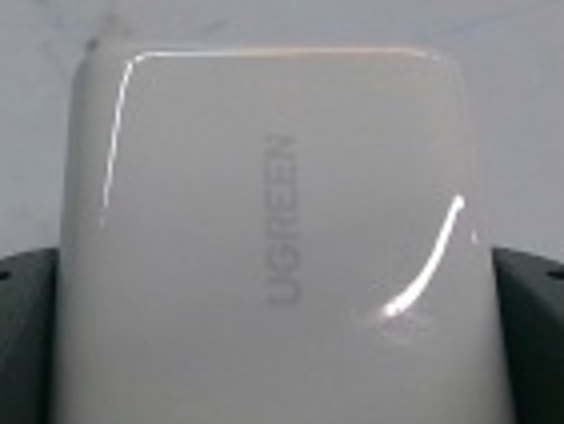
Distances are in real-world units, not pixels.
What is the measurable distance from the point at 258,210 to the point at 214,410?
0.024 m

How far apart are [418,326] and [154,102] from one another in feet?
0.134

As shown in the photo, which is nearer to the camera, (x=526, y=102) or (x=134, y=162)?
(x=134, y=162)

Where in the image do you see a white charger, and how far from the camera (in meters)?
(286,298), 0.092 meters

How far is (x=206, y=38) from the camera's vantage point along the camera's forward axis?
184mm

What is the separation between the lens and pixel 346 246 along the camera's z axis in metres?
0.096

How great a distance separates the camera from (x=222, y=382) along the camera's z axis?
0.087 metres

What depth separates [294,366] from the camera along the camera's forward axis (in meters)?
0.089

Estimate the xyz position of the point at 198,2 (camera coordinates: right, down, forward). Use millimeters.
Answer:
(-19, -44, 190)

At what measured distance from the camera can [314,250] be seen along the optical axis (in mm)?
96

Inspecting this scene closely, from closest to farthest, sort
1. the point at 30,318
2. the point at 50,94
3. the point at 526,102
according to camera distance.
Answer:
the point at 30,318 < the point at 50,94 < the point at 526,102

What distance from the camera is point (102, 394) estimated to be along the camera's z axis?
0.086 meters

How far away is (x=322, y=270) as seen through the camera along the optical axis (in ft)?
0.309

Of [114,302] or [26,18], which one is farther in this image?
[26,18]

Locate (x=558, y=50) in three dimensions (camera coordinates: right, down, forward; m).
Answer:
(0.059, -0.035, 0.201)

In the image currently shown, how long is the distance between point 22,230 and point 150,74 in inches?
2.07

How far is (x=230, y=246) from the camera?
95 millimetres

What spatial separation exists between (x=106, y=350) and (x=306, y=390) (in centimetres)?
2.1
